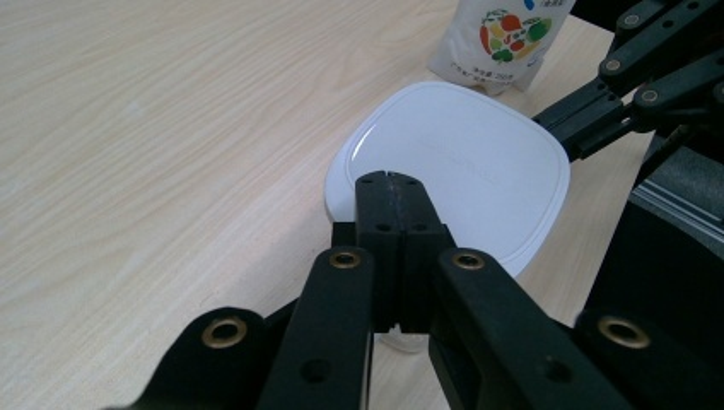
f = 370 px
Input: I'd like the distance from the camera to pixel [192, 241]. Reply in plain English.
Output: Pixel [192, 241] has a depth from the camera of 23.2 centimeters.
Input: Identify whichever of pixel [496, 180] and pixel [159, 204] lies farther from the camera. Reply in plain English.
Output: Of pixel [496, 180] and pixel [159, 204], the more remote from the camera is pixel [159, 204].
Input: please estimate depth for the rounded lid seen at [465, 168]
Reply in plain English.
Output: The rounded lid seen at [465, 168] has a depth from the camera of 12.3 centimeters.
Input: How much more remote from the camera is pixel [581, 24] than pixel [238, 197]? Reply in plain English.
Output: The range offset of pixel [581, 24] beyond pixel [238, 197] is 18.1 centimeters.
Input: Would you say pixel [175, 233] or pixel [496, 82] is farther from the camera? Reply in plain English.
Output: Depth comparison of pixel [175, 233] and pixel [496, 82]: the farther is pixel [496, 82].
